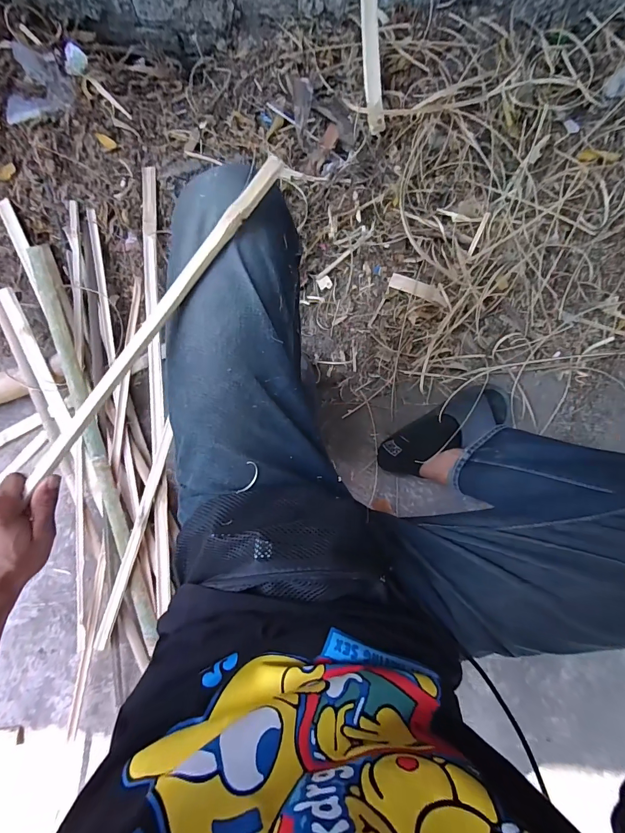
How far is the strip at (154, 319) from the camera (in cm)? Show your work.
Endpoints: (281, 161), (26, 486)
Real span: about 39.9 cm
Span in the image = sqrt((281 - 26)^2 + (486 - 161)^2) = 413 px
Focal length: about 370 px
Distance from the camera = focal length * real span / span in the image = 370 * 39.9 / 413 = 35.7 cm
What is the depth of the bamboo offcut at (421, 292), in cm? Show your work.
Endpoints: (389, 279), (448, 301)
Real span: about 12.8 cm
Span in the image = sqrt((448 - 389)^2 + (301 - 279)^2) = 63 px
Distance from the camera = focal length * real span / span in the image = 370 * 12.8 / 63 = 75.2 cm
